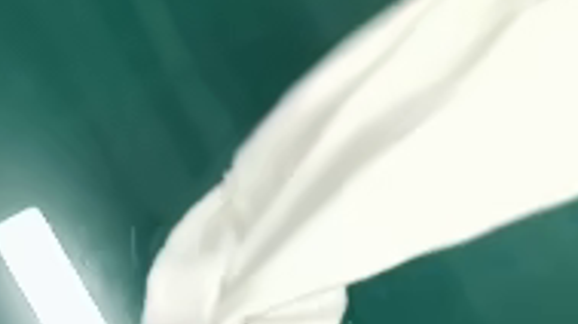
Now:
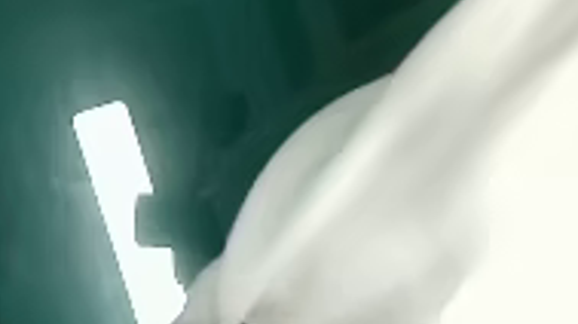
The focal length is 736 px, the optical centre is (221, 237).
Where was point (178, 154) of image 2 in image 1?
[23, 127]
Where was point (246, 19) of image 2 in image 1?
[49, 30]
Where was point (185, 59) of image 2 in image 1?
[14, 64]
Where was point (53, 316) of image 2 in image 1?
out of view
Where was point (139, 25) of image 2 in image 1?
out of view
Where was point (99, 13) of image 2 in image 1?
out of view
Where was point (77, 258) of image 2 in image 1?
out of view
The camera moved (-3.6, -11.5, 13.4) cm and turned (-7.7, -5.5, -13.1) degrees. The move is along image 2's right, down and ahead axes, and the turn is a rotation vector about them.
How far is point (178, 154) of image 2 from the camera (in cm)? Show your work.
Match in image 1: (23, 127)
Lens distortion: small
Without the rotation = (23, 127) rotated by (7.7, 5.5, 13.1) degrees = (133, -8)
Parallax in y = -8 − 154 = -162 px
Pixels from centre = -8 − 237 = -245 px
Depth = (focal length × move down − pixels from centre × move ahead) / parallax = (736 × (-11.5) − (-245) × 13.4) / (-162) = (-8464 − (-3283)) / (-162) = -5181 / (-162) = 32.0 cm
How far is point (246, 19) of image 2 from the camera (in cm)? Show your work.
Match in image 1: (49, 30)
Lens distortion: small
Without the rotation = (49, 30) rotated by (7.7, 5.5, 13.1) degrees = (179, -104)
Parallax in y = -104 − 19 = -123 px
Pixels from centre = -104 − 237 = -341 px
Depth = (focal length × move down − pixels from centre × move ahead) / parallax = (736 × (-11.5) − (-341) × 13.4) / (-123) = (-8464 − (-4569.4)) / (-123) = -3894.6 / (-123) = 31.7 cm
